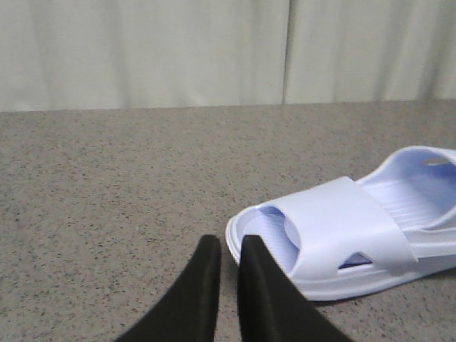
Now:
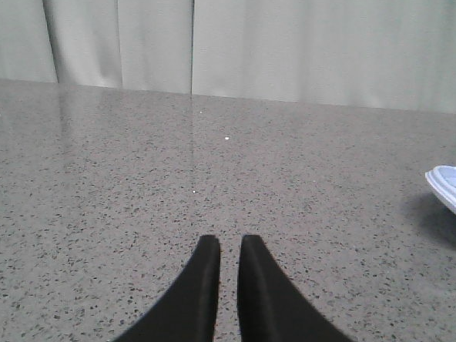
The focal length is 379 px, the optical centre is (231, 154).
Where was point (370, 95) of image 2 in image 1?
[194, 93]
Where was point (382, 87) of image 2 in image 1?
[205, 85]
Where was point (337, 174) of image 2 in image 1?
[153, 219]
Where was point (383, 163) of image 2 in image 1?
[202, 191]
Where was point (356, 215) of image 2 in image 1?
[166, 281]
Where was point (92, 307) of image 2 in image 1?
out of view
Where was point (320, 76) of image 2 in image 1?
[141, 78]
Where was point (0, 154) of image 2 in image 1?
out of view
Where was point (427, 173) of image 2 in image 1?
[227, 226]
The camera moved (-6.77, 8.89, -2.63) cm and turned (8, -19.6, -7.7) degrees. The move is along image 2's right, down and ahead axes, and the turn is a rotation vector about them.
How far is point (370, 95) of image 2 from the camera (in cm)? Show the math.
Same point in image 1: (194, 93)
Lens distortion: small
Without the rotation = (194, 93) rotated by (-8, 19.6, 7.7) degrees = (330, 150)
Parallax in y = 150 − 95 = 55 px
Pixels from centre = 150 − 154 = -4 px
Depth = (focal length × move down − pixels from centre × move ahead) ÷ parallax = (379 × 8.89 − (-4) × (-2.63)) ÷ 55 = (3369.31 − 10.52) ÷ 55 = 3358.79 ÷ 55 = 61.1 cm
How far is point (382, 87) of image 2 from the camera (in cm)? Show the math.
Same point in image 1: (205, 85)
Lens distortion: small
Without the rotation = (205, 85) rotated by (-8, 19.6, 7.7) degrees = (343, 143)
Parallax in y = 143 − 87 = 56 px
Pixels from centre = 143 − 154 = -11 px
Depth = (focal length × move down − pixels from centre × move ahead) ÷ parallax = (379 × 8.89 − (-11) × (-2.63)) ÷ 56 = (3369.31 − 28.93) ÷ 56 = 3340.38 ÷ 56 = 59.6 cm
